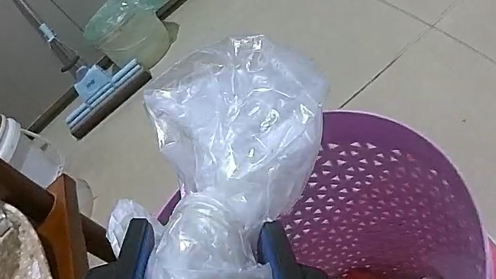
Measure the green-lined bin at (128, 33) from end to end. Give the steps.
Physical size ≈ 25.3 cm
Edges: (108, 56), (159, 2)
Size in pixels = √((159 - 108)² + (56 - 2)²) = 74 px
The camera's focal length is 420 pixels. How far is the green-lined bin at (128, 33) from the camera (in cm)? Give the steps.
Depth = focal length × physical size / size in pixels = 420 × 25.3 / 74 = 143.6 cm
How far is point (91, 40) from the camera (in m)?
1.359
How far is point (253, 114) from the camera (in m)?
0.130
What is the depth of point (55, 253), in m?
0.319
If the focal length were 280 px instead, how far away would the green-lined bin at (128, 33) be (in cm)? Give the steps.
Depth = focal length × physical size / size in pixels = 280 × 25.3 / 74 = 95.7 cm
